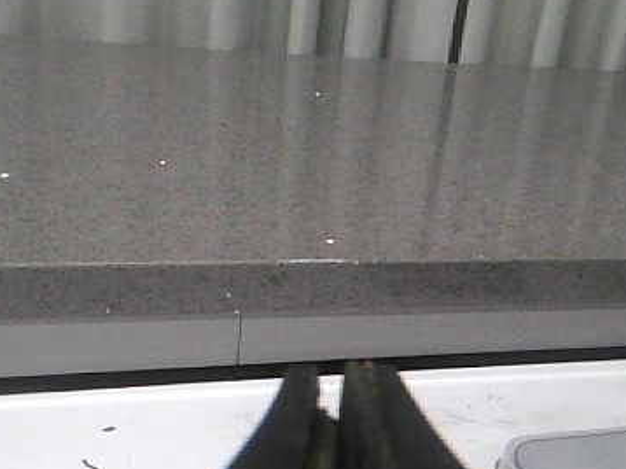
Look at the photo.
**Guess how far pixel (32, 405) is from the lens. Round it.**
57 centimetres.

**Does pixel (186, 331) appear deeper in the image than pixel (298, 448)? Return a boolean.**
True

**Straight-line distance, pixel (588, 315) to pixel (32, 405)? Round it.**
41 centimetres.

